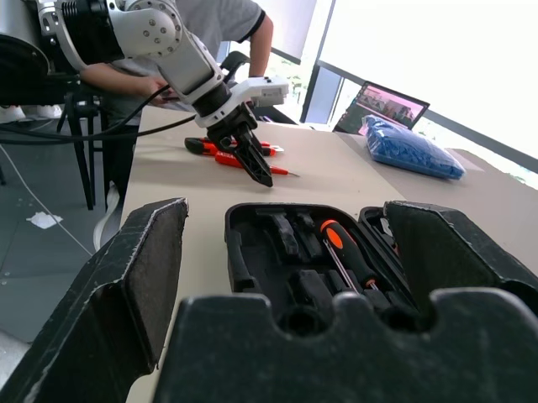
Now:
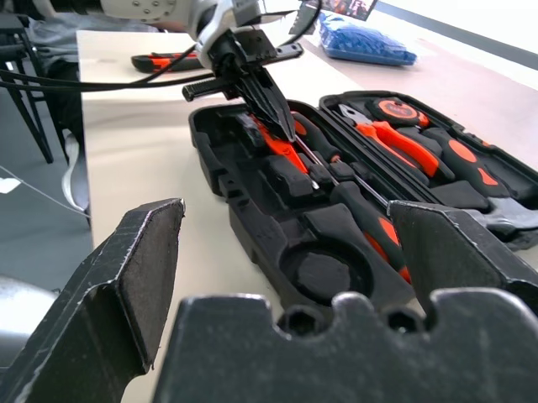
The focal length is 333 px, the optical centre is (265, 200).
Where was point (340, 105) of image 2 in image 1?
[382, 219]
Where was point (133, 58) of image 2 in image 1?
[186, 139]
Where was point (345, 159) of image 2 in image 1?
[382, 285]
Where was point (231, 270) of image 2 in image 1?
out of view
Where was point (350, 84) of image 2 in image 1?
[393, 193]
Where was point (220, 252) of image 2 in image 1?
hidden
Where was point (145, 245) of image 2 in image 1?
on the gripper
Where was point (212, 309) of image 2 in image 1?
on the gripper
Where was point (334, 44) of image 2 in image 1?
[380, 150]
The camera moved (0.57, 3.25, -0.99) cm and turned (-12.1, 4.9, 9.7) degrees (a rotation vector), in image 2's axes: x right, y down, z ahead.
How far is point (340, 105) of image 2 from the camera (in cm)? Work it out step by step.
Match in image 1: (382, 219)
Lens distortion: small
Without the rotation = (382, 219) rotated by (12.1, -4.9, -9.7) degrees = (348, 131)
Disparity in y = 131 - 105 = 26 px
Pixels from centre = 131 - 200 = -69 px
Depth = (focal length * move down - pixels from centre * move ahead) / disparity = (333 * 3.25 - (-69) * (-0.99)) / 26 = (1082.25 - 68.31) / 26 = 1013.94 / 26 = 39.0 cm
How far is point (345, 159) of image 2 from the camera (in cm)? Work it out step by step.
Match in image 1: (382, 285)
Lens distortion: small
Without the rotation = (382, 285) rotated by (12.1, -4.9, -9.7) degrees = (355, 195)
Disparity in y = 195 - 159 = 36 px
Pixels from centre = 195 - 200 = -5 px
Depth = (focal length * move down - pixels from centre * move ahead) / disparity = (333 * 3.25 - (-5) * (-0.99)) / 36 = (1082.25 - 4.95) / 36 = 1077.3 / 36 = 29.9 cm
